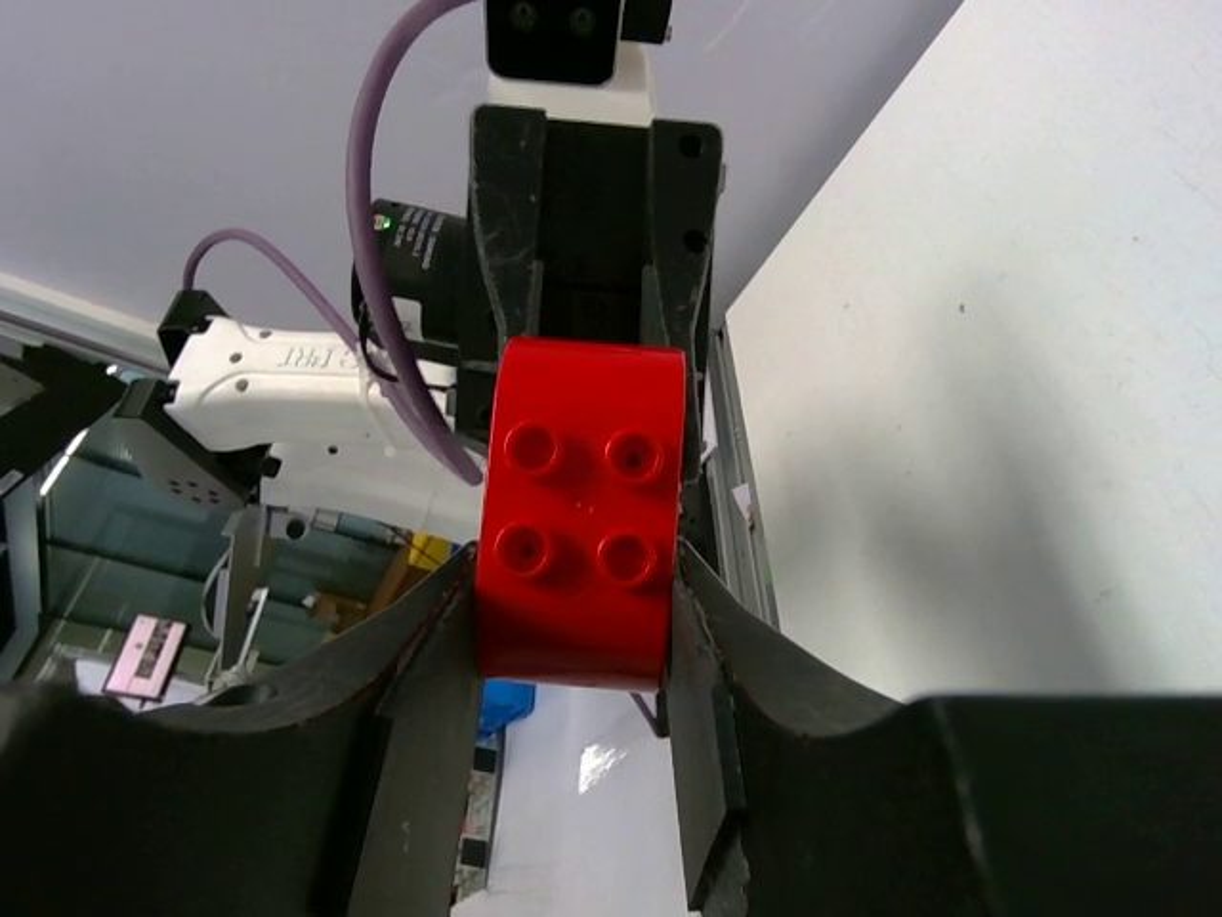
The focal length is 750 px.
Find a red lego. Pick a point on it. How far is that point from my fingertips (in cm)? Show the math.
Where the fingertips would meet: pixel (579, 553), depth ≈ 14.9 cm
Red lego: pixel (575, 568), depth ≈ 12.5 cm
Ahead = object depth - fingertip depth = 12.5 - 14.9 = -2.4 cm
Right of the fingertips ≈ 0.0 cm
Down from the fingertips ≈ 0.0 cm
Straight-line distance = √(ahead² + right² + down²) = √((-2.4)² + 0.0² + 0.0²) = 2.4 cm
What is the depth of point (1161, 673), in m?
0.28
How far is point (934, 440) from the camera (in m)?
0.43
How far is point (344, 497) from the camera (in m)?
0.50
